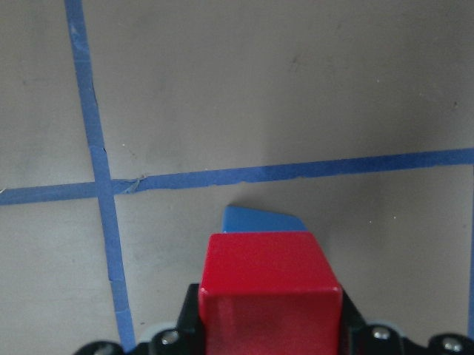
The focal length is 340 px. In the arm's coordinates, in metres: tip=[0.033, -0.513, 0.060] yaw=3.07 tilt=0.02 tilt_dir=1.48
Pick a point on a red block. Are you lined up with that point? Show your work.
Red block: at (270, 291)
Spot straight below the gripper: (264, 303)
Gap right in the picture ≈ 0.000 m
Gap up in the picture ≈ 0.022 m
Picture right, in the arm's axes = (cos(yaw), sin(yaw)) = (cos(3.07), sin(3.07)) = (-0.997, 0.072)
Picture up, in the arm's axes = (-sin(yaw), cos(yaw)) = (-0.072, -0.997)
Move = gap right * picture right + gap up * picture up = 0.000 * (-0.997, 0.072) + 0.022 * (-0.072, -0.997) = (-0.002, -0.022) m
Target = tip + move = (0.033, -0.513) + (-0.002, -0.022) = (0.031, -0.535) m
Distance to move = sqrt((-0.002)^2 + (-0.022)^2) = 0.022 m
Lined up (within 0.02 m)? 0.022 >= 0.02, so no
